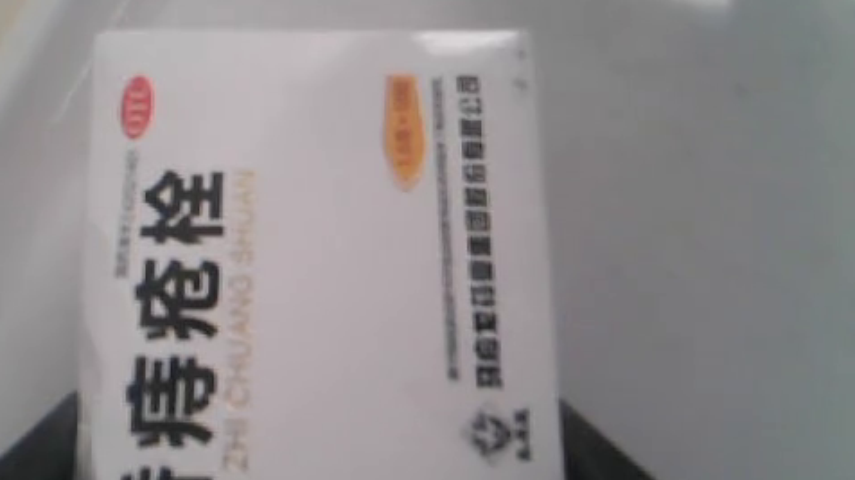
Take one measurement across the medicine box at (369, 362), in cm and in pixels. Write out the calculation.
Actual span ≈ 5.3 cm
Edges: (79, 362), (555, 362)
Apparent span = 555 − 79 = 476 px
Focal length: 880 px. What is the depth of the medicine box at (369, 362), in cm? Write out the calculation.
Distance from the camera = focal length × actual span ÷ apparent span = 880 × 5.3 ÷ 476 = 9.8 cm
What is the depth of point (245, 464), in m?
0.094
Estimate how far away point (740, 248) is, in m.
0.139
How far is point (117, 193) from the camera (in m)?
0.106
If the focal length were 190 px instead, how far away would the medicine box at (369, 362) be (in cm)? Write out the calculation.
Distance from the camera = focal length × actual span ÷ apparent span = 190 × 5.3 ÷ 476 = 2.1 cm
